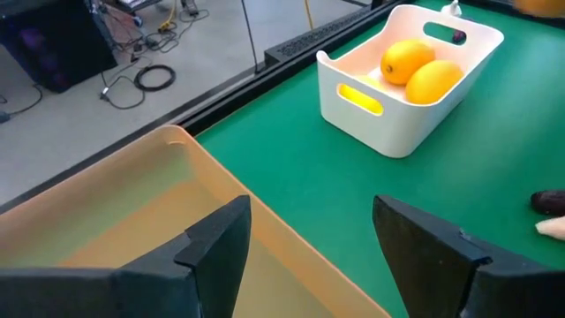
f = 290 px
Q1. Is the pixel column number of the tan tray at x=120, y=208 higher than that of the image's centre column?
A1. no

Q2. To spot the eggplant at x=548, y=200 near the end of an edge-to-edge sweep of the photo, should the sweep begin at the right or left edge?
A2. left

Q3. If the image were flipped top to bottom before planning, on which side, left or right, would the eggplant at x=548, y=200 appear?
A3. right

